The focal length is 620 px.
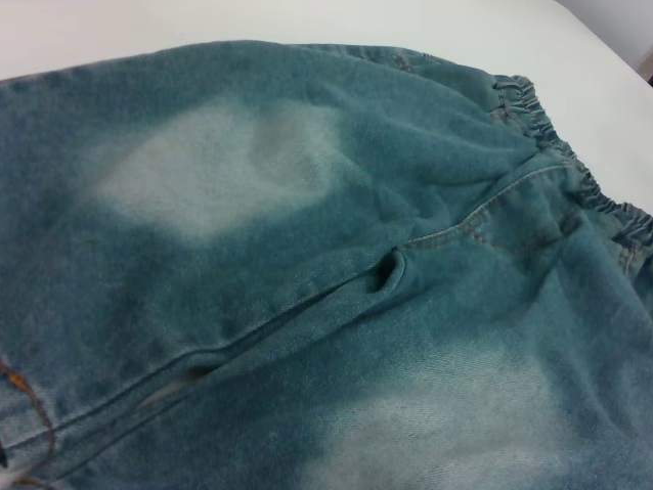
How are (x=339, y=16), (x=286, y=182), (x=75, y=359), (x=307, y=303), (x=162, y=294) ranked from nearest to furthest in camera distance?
(x=75, y=359) < (x=162, y=294) < (x=307, y=303) < (x=286, y=182) < (x=339, y=16)

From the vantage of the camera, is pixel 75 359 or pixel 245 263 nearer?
pixel 75 359

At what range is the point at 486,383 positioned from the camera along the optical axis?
0.337m

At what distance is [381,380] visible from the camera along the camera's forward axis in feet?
1.011

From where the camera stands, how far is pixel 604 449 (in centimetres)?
33.8

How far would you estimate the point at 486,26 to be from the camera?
0.668m

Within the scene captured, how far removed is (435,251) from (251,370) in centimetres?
15.8

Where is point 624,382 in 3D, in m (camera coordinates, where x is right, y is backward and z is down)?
(0.180, -0.381, 0.083)

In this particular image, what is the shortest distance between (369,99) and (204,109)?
0.398ft

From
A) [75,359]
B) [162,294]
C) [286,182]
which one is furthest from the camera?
[286,182]

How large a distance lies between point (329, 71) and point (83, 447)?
29.3 cm

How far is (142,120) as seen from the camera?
347mm

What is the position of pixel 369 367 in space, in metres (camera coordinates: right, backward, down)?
(0.022, -0.311, 0.061)

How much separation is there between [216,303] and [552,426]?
0.626 ft

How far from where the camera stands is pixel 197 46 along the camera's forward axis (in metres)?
0.389

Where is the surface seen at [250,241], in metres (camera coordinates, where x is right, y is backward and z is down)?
(-0.039, -0.319, -0.002)

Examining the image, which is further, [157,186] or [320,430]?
[157,186]

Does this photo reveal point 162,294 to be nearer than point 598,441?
Yes

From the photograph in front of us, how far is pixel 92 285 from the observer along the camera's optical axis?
25.9 cm

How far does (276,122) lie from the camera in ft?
1.264

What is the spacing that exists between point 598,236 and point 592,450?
15.4cm

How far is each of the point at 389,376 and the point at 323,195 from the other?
4.55 inches

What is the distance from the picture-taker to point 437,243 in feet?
1.251
